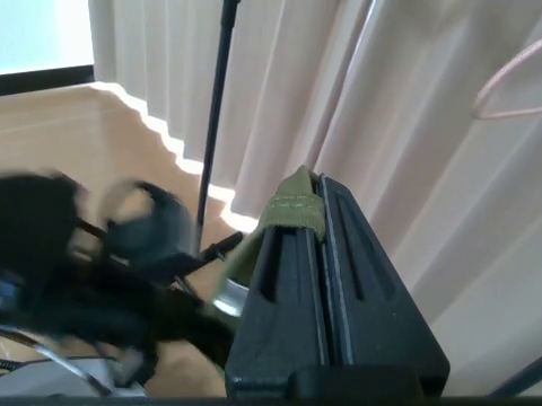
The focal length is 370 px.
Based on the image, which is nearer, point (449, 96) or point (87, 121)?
point (449, 96)

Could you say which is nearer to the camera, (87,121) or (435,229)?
(435,229)

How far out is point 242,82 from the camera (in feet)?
3.36

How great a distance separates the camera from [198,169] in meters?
1.40

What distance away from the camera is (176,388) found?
0.87m

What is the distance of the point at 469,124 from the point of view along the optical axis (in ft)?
2.39

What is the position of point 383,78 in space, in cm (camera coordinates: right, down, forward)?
(24.5, -27.2, 79.4)

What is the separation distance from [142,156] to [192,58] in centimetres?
49.4

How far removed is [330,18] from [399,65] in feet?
0.61

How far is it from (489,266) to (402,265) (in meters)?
0.23

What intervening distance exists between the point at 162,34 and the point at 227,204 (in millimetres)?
591

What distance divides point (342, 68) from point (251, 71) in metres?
0.27

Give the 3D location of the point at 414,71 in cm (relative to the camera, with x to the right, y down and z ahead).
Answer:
(29.6, -27.0, 74.4)

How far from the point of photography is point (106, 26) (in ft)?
4.33

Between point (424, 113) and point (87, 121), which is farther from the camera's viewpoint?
point (87, 121)

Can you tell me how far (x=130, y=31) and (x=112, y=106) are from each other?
18.44 inches

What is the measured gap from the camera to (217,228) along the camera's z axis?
1266 millimetres

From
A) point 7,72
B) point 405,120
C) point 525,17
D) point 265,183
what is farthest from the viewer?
point 7,72

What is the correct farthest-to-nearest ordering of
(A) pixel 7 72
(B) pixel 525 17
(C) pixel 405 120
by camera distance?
(A) pixel 7 72, (C) pixel 405 120, (B) pixel 525 17

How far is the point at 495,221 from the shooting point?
2.593ft

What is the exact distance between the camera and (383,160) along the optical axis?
0.89 meters

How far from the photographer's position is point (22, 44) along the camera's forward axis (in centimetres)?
167.4

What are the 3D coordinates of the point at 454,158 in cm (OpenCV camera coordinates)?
(39.7, -9.6, 78.1)
